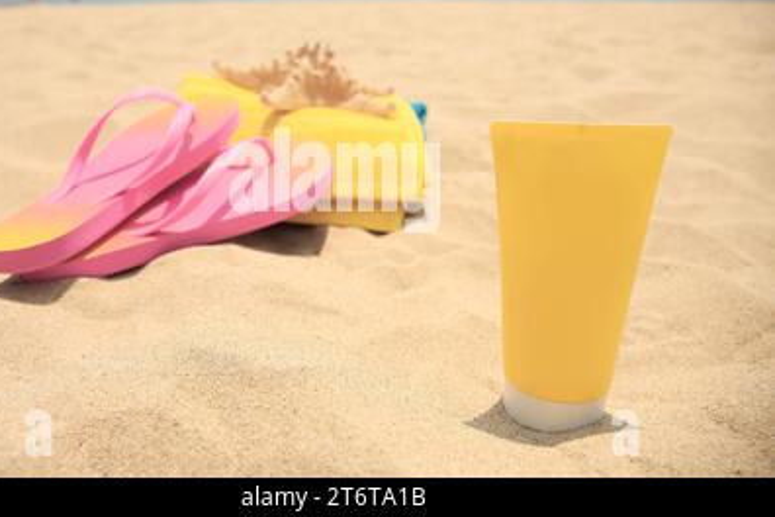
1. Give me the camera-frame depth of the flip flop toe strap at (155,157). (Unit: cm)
69.9 cm
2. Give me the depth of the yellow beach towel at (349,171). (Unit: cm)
75.4 cm
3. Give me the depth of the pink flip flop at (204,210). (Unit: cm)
68.4 cm
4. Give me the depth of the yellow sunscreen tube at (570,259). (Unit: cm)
45.3 cm
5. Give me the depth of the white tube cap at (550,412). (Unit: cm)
47.4 cm
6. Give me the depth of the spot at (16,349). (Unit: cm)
54.4 cm
